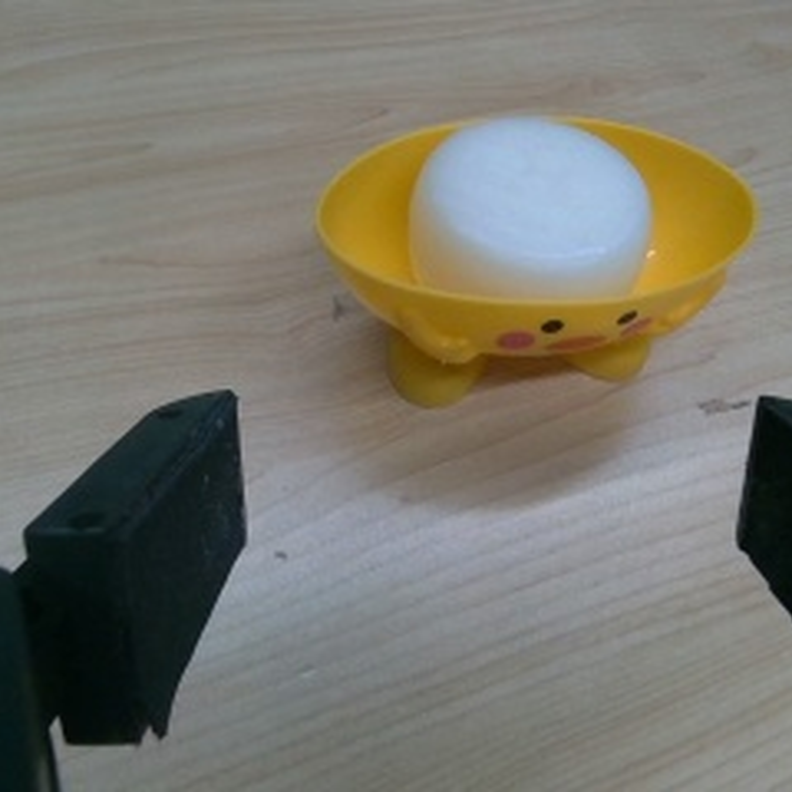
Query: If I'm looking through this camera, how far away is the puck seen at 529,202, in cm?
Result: Approx. 18.4 centimeters.
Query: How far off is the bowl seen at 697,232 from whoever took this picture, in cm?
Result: Approx. 21.9 centimeters.
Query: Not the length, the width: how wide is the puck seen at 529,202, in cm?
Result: Approx. 6.3 centimeters.
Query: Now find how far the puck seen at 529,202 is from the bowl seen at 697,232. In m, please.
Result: Approx. 0.067 meters.
